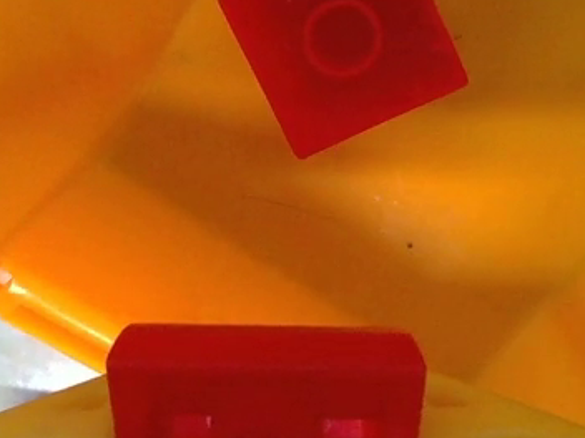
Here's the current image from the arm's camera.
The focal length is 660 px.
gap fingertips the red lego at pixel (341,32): 60 millimetres
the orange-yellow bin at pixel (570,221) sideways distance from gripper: 65 millimetres to the right
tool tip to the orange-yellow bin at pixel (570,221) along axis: 45 millimetres
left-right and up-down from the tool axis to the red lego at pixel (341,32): 14 millimetres to the right; 43 millimetres up
